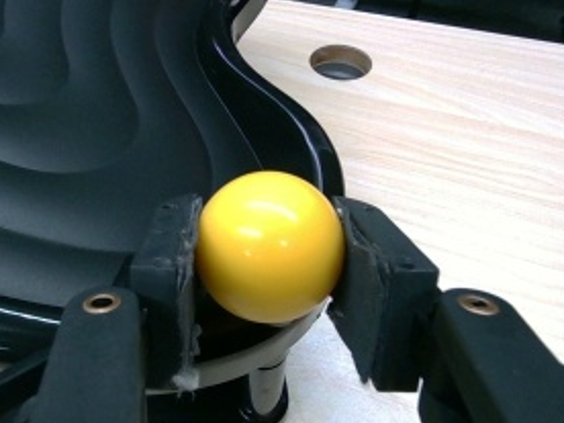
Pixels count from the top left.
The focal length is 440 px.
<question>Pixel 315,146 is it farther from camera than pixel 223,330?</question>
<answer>yep</answer>
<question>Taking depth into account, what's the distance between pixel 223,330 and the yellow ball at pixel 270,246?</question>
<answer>approx. 2.4 cm</answer>
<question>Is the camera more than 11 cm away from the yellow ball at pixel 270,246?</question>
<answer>nope</answer>
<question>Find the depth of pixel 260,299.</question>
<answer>approx. 8.8 cm</answer>
